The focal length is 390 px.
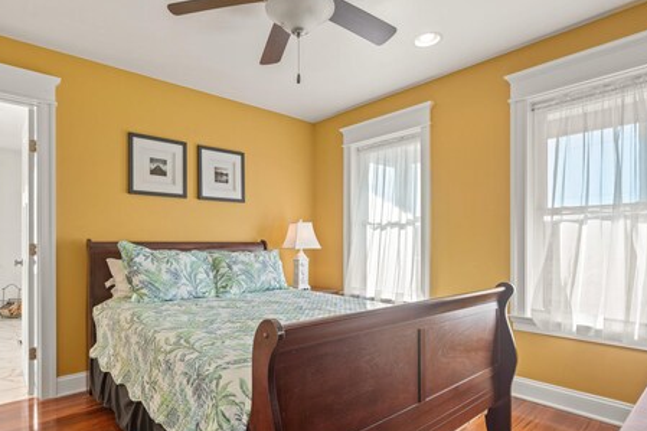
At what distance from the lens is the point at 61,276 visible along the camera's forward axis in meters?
2.63

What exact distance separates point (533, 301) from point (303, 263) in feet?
6.53

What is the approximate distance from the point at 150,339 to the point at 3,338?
3.71m

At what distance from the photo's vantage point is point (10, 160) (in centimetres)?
529

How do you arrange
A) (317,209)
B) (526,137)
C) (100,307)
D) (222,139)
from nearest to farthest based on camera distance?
(100,307)
(526,137)
(222,139)
(317,209)

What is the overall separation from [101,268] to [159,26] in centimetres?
176

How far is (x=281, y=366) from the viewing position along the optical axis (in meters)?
1.17

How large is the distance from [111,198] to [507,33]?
10.3 feet

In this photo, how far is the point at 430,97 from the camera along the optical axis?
3592mm

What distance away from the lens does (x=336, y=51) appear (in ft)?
9.82

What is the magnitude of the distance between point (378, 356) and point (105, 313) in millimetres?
1919

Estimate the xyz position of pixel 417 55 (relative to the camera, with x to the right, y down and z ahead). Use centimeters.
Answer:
(67, -118, 313)

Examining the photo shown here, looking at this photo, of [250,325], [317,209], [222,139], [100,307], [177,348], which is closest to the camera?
[177,348]

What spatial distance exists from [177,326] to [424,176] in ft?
8.29

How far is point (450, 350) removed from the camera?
6.26 ft

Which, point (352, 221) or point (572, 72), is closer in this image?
point (572, 72)

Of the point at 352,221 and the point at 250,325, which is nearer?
the point at 250,325

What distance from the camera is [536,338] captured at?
2.91 m

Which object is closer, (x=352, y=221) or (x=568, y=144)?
(x=568, y=144)

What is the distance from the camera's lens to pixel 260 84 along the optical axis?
3492 millimetres

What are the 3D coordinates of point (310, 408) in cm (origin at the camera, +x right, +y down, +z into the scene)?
(-5, 65, 125)

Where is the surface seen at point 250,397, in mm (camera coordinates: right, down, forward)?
(-245, 597, 1194)

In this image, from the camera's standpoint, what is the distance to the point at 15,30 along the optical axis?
2459 millimetres
